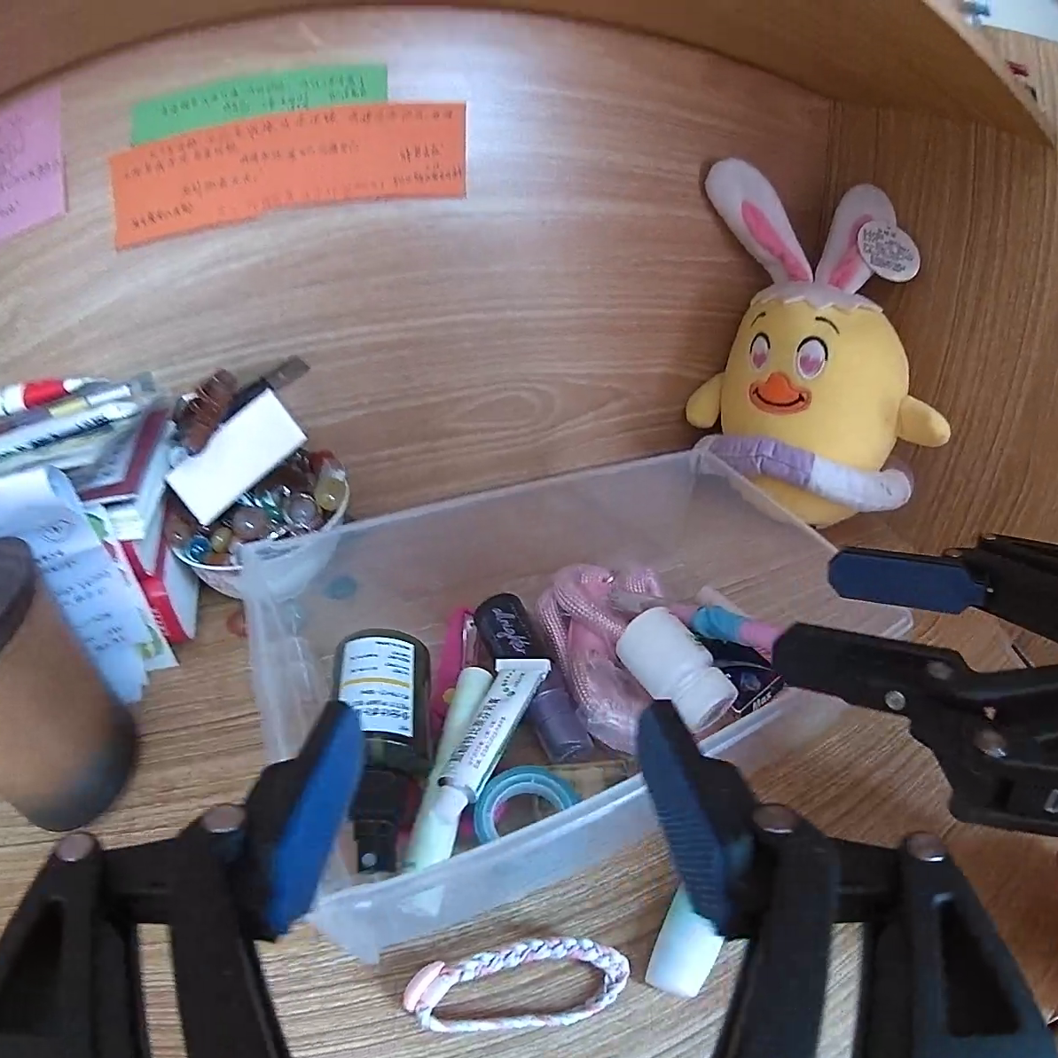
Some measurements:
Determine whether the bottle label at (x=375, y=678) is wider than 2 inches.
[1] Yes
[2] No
2

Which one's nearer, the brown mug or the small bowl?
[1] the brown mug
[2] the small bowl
1

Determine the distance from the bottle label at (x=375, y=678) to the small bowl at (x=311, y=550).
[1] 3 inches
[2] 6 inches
1

